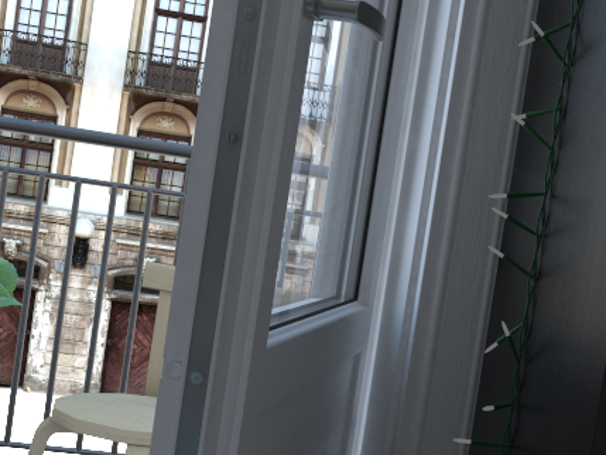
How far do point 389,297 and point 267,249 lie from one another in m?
0.57

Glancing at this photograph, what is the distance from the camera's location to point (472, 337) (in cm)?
138

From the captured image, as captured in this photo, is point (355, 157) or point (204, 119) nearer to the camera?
point (204, 119)

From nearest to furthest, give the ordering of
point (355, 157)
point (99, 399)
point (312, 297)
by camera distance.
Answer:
1. point (312, 297)
2. point (355, 157)
3. point (99, 399)

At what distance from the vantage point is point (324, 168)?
1.17 meters

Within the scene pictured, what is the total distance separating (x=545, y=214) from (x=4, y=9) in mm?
22941

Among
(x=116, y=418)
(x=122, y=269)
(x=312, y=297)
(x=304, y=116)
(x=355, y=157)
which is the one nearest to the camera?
(x=304, y=116)

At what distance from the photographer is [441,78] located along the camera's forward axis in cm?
139

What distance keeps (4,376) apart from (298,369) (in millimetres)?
23176

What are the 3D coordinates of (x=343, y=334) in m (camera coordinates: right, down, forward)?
(0.04, 0.11, 1.33)

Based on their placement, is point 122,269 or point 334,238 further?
point 122,269

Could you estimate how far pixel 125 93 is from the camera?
76.9 ft

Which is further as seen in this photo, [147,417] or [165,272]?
[165,272]

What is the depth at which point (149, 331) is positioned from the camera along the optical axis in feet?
78.1

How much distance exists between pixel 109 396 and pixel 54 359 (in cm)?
94

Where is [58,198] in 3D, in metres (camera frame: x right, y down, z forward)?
(-4.48, -0.52, 23.33)

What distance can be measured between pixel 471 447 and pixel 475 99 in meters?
0.38

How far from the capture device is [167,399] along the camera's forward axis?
97cm

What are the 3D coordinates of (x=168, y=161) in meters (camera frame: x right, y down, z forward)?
(-2.51, -1.23, 23.79)

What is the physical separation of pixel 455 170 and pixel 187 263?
0.49m

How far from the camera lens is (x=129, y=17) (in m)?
23.3

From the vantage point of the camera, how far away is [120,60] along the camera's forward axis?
23.4m

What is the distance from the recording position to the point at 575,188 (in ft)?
3.79
